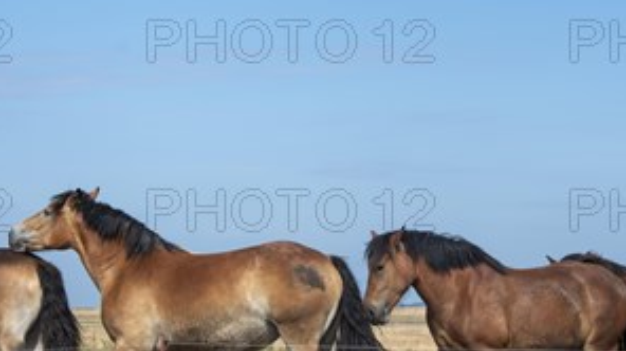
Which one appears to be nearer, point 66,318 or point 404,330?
point 66,318

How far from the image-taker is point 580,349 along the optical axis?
13.5m

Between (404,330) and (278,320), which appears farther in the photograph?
(404,330)

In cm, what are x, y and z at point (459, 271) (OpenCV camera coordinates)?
(138, 91, 1326)

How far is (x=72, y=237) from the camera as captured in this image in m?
14.4

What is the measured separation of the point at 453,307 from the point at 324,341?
127 centimetres

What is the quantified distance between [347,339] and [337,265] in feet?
2.37

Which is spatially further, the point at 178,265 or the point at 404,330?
the point at 404,330

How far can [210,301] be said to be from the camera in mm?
13396

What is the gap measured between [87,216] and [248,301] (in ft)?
6.95

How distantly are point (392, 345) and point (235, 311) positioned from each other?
23.4m

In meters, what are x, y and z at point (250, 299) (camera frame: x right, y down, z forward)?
(-0.59, 1.16, 13.28)

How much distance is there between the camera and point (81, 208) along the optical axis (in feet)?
47.4

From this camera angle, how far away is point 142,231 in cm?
1412

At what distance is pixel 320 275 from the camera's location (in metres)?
13.2

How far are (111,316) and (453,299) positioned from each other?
333 cm

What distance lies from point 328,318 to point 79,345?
2.78 m

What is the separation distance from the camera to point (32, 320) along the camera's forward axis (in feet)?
46.6

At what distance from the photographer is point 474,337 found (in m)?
13.1

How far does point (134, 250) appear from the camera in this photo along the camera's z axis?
1404 centimetres

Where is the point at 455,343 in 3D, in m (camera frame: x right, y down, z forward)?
(1.34, 1.57, 13.16)
